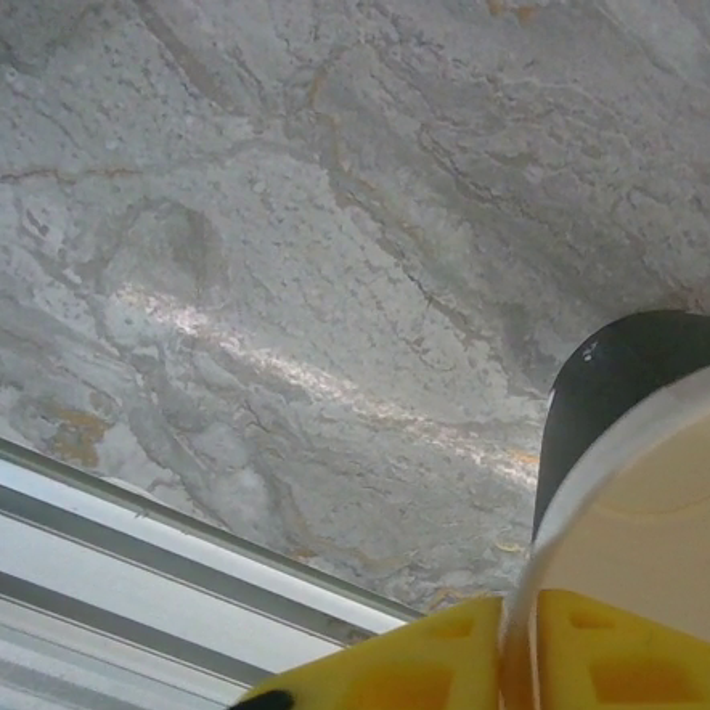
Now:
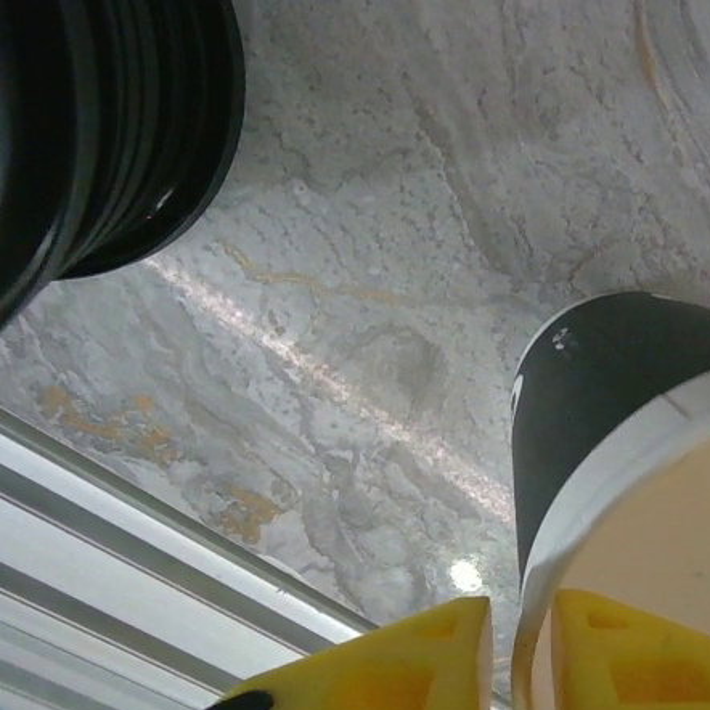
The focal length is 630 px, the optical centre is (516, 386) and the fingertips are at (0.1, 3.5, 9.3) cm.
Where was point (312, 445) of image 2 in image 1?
[115, 348]
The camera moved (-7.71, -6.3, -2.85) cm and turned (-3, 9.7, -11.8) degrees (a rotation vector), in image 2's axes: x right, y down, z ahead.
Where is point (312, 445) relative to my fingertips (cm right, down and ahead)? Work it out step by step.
In image 1: (115, 348)
Lens distortion: small
With the camera's turn undone = (115, 348) rotated by (3, -9.7, 11.8) degrees = (-35, 202)
Parallax in x = -35 - 312 = -347 px
Pixels from centre = -35 - 516 = -551 px
Depth = (focal length * move right - pixels from centre * move ahead) / parallax = (630 * (-7.71) - (-551) * (-2.85)) / (-347) = (-4857.3 - 1570.35) / (-347) = -6427.65 / (-347) = 18.5 cm
Right of the camera = (x - centre x) * depth / focal length = (312 - 516) * 18.5 / 630 = -6.0 cm
Down from the camera = (y - centre y) * depth / focal length = (445 - 386) * 18.5 / 630 = 1.7 cm
From the fingertips = (right, down, depth) - fingertips = (-6.0, 1.7, 18.5) - (0.1, 3.5, 9.3) = (-6.1, -1.8, 9.2) cm
Between the fingers? no
